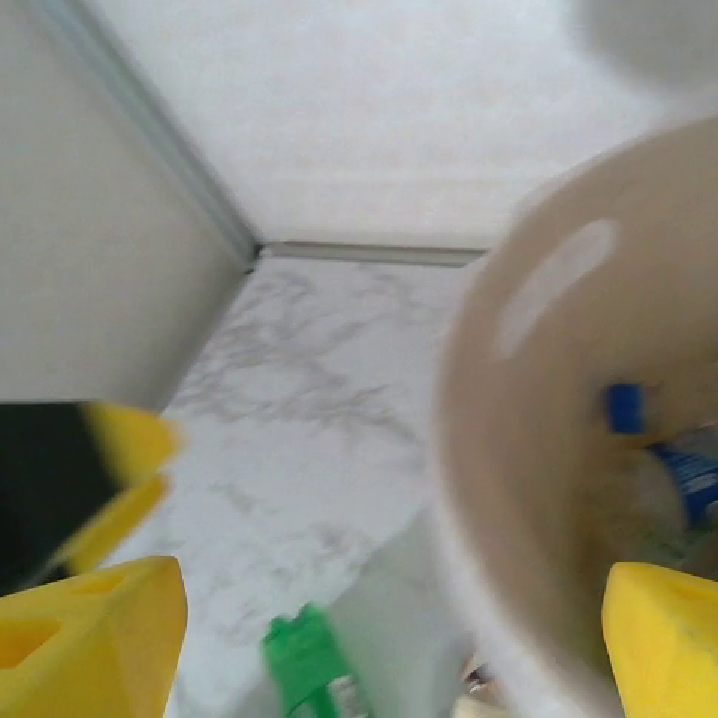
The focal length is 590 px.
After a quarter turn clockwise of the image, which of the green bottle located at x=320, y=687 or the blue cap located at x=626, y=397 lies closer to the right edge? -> the blue cap
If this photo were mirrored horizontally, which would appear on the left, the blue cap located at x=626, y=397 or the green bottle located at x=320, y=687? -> the blue cap
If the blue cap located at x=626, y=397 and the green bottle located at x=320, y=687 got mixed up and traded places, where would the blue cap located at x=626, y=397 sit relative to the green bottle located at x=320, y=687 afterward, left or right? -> left
